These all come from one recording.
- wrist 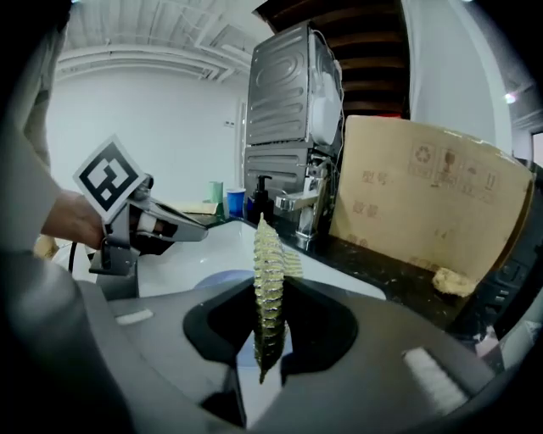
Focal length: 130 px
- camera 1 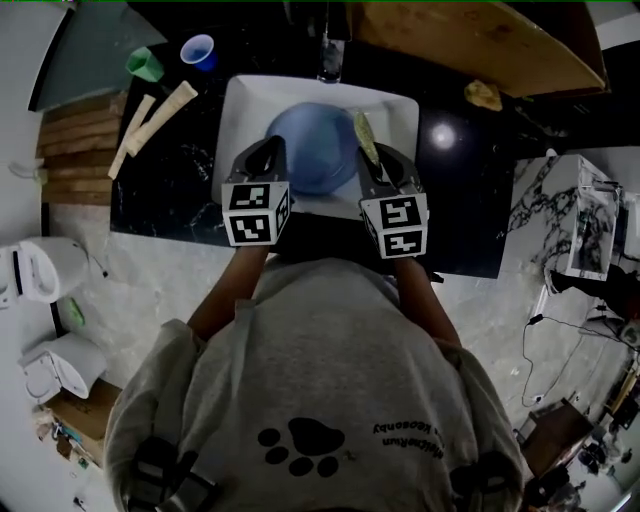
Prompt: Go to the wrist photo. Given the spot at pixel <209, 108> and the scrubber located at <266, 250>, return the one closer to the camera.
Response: It's the scrubber located at <266, 250>.

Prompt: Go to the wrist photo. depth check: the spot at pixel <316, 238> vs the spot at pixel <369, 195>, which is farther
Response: The spot at pixel <316, 238> lies farther out.

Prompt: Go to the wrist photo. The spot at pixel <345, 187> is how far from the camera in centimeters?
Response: I'd say 28.2 cm.

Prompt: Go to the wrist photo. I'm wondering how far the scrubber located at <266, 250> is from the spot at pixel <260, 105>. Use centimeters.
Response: Straight line: 90.3 cm.

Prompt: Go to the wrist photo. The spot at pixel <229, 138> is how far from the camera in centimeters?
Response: Its depth is about 210.0 cm.

